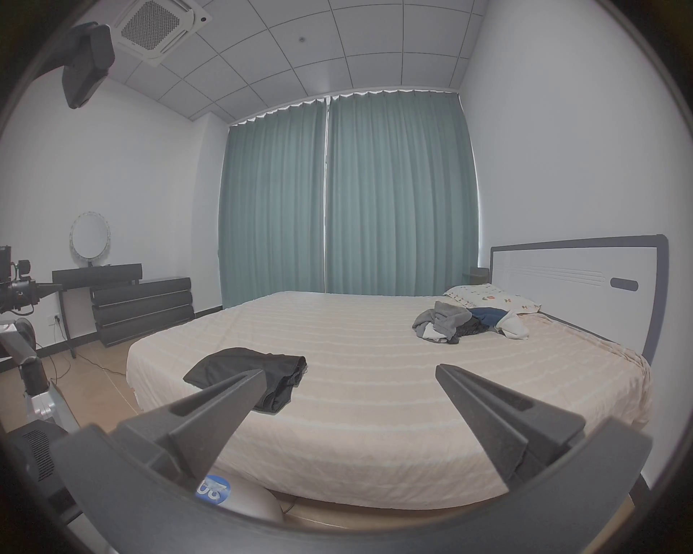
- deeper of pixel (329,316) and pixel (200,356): pixel (329,316)
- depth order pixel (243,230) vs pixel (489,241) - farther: pixel (243,230)
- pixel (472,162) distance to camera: 1.6 m
